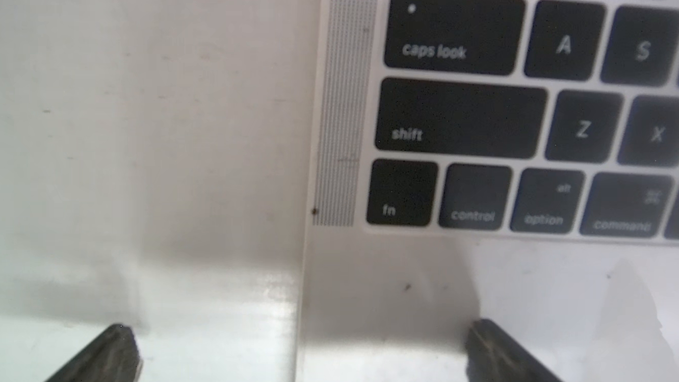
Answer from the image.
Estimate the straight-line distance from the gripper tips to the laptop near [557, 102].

8.7 cm

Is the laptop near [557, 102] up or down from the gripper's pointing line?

up

